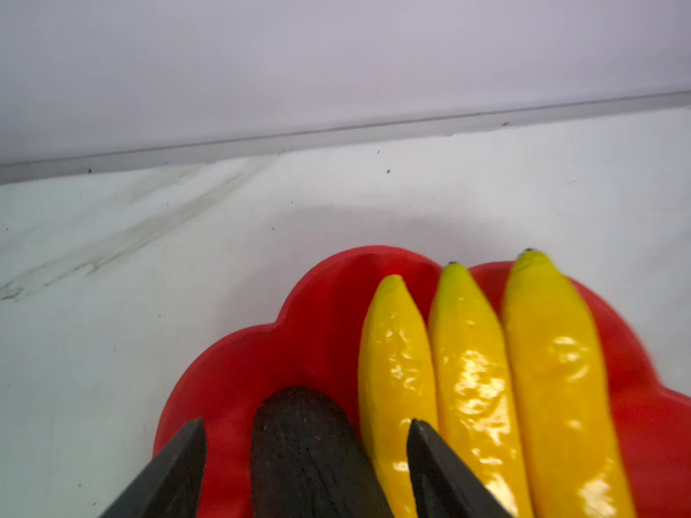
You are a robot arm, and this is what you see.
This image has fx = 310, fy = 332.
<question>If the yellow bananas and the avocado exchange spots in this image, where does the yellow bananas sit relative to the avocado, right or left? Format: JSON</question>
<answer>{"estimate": "left"}</answer>
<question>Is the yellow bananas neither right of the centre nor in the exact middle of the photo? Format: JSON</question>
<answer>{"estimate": "no"}</answer>
